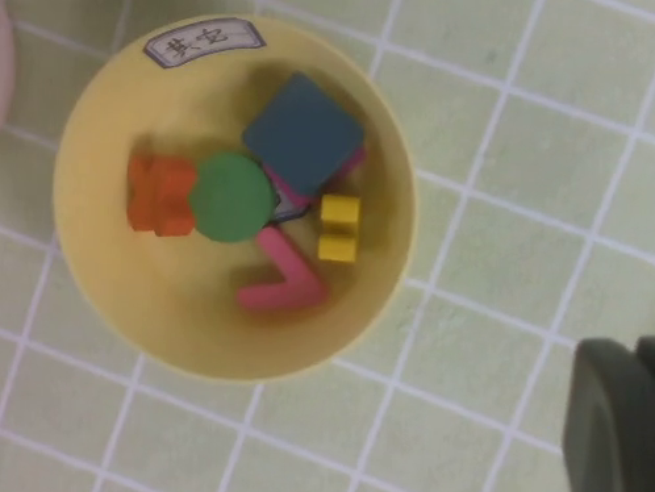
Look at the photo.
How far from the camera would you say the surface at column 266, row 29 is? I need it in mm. ~268mm
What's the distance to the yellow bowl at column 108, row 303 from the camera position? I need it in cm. ~27.8cm
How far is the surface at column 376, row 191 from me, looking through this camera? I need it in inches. ~11.5in
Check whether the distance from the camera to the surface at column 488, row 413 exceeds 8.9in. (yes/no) Yes
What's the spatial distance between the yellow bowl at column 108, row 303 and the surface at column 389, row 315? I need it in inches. ~4.2in
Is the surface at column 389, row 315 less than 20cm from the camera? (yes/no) No
